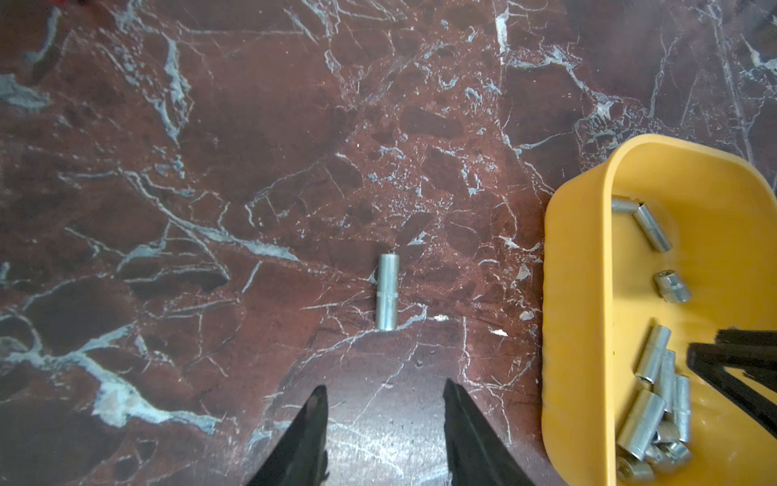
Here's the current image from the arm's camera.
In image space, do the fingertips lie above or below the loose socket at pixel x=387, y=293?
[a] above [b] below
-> b
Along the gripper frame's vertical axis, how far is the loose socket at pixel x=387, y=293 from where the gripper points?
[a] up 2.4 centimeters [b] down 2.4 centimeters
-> b
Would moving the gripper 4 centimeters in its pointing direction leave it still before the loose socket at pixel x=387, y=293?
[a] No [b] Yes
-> b
